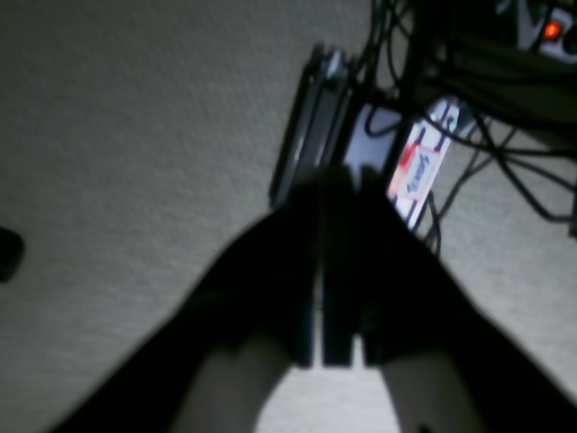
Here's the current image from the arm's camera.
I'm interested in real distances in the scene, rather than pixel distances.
Tell me the distance between point x=122, y=197 and point x=272, y=88. Answer: 0.27 m.
Is point x=146, y=325 nearer to the camera than point x=238, y=107, or the other way round? Answer: Point x=238, y=107.
Checking: how far is point x=422, y=173 from my camera right now? Answer: 0.65 m.
Estimate the distance that separates point x=134, y=156 and point x=238, y=107. Answer: 0.16 m.
how far away is point x=134, y=156 from the camera in this shot Answer: 0.69 m.
What's the distance to point x=175, y=200 from the camera position? Answer: 0.71 m.
What is the distance between the camera and point x=122, y=197? Answer: 0.71 m.
What is the distance between point x=422, y=173 and point x=146, y=325, measured point to point? Answer: 0.52 m.
